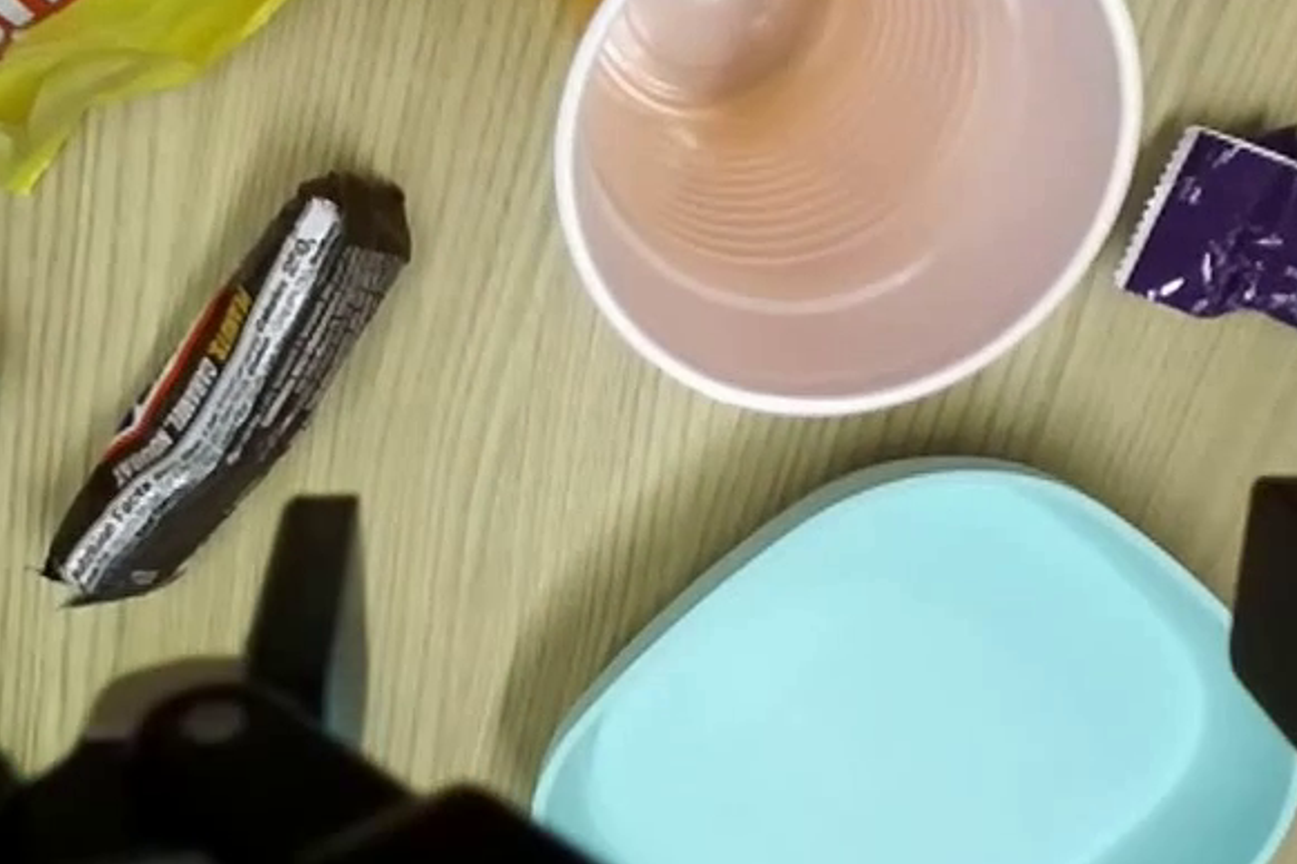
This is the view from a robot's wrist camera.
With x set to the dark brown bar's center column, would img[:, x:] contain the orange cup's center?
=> yes
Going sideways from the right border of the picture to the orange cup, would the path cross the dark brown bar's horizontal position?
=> no
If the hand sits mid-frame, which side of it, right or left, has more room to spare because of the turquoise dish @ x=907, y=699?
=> left
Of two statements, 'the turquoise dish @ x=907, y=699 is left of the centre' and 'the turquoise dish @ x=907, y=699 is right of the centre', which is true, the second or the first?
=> the second
